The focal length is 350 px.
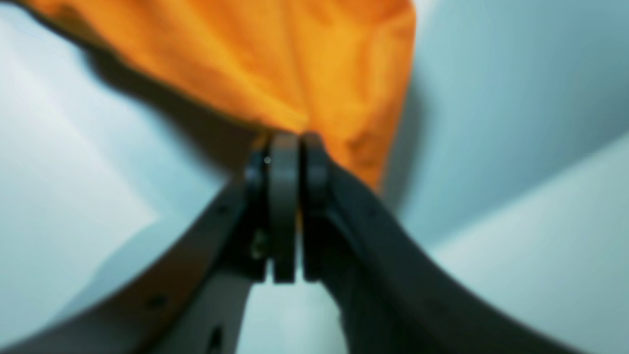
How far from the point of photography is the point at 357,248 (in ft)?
0.239

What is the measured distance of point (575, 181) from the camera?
0.233 metres

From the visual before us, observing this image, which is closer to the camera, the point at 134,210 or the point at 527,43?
the point at 134,210

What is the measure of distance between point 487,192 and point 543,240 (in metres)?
0.044

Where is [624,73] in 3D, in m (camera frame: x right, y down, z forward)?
(0.223, -0.075, 0.265)

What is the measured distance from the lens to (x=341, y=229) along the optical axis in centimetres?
8.0

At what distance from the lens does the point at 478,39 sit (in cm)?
23.9

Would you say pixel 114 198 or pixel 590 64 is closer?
pixel 114 198

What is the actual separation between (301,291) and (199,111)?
106 millimetres

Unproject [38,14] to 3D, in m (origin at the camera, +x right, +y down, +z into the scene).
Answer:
(-0.140, -0.082, 0.170)

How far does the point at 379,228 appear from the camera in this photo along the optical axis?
7.8 cm

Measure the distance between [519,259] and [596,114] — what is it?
12.3cm

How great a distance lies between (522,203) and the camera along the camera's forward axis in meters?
0.219

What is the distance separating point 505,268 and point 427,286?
0.565 feet

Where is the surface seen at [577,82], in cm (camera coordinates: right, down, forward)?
(18.0, -6.5, 25.2)

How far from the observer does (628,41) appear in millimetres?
274

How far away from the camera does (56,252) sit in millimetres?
152

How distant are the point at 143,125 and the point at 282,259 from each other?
120 millimetres

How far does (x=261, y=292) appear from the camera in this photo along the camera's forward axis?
0.560ft

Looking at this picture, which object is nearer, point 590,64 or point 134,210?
point 134,210

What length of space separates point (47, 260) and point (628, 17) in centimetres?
41.4
